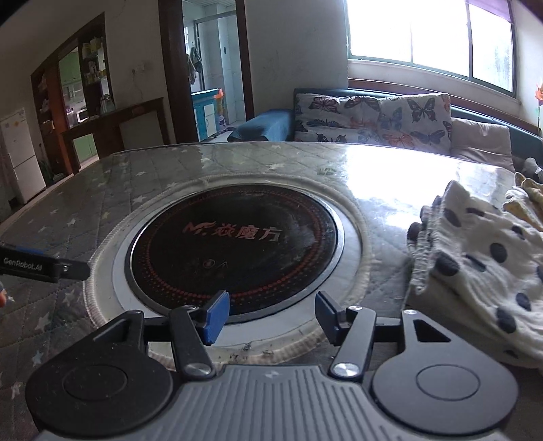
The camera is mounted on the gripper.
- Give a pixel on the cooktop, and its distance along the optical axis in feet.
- 234,248, 0.8 feet
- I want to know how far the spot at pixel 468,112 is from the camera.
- 4.3 feet.
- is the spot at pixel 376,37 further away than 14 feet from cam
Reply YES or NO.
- NO.
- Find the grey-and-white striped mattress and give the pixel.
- No grey-and-white striped mattress in this image.
